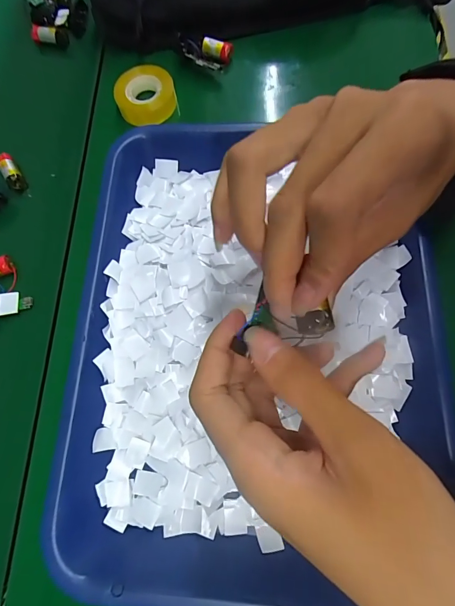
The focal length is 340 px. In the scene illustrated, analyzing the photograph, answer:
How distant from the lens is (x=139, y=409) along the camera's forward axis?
0.246 meters

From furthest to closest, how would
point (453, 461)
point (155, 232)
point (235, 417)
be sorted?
point (155, 232)
point (453, 461)
point (235, 417)

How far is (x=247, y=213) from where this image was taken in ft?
0.461

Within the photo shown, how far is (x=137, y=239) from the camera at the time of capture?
10.92 inches

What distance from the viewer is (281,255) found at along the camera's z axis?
143 mm

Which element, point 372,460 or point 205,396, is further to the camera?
point 205,396

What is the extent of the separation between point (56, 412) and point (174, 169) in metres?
0.247

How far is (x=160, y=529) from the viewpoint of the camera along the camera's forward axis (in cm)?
23.0

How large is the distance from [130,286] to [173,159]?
4.93 inches

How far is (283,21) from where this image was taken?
0.348 metres

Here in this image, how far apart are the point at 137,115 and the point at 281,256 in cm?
26.1

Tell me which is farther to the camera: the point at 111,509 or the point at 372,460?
the point at 111,509

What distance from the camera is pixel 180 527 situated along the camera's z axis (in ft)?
0.754

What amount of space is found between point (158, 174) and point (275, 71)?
0.164 m

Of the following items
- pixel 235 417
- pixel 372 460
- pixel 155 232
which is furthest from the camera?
pixel 155 232

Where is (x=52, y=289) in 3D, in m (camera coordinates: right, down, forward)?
(-0.182, -0.014, 0.343)

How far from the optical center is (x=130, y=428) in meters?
0.240

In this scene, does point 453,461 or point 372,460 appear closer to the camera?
point 372,460

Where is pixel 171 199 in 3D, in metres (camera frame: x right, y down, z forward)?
(-0.049, -0.090, 0.286)

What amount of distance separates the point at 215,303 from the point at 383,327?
0.122 m

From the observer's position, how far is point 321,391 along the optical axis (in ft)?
0.440

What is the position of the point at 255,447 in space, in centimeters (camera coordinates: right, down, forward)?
(1.0, 5.5, 13.1)
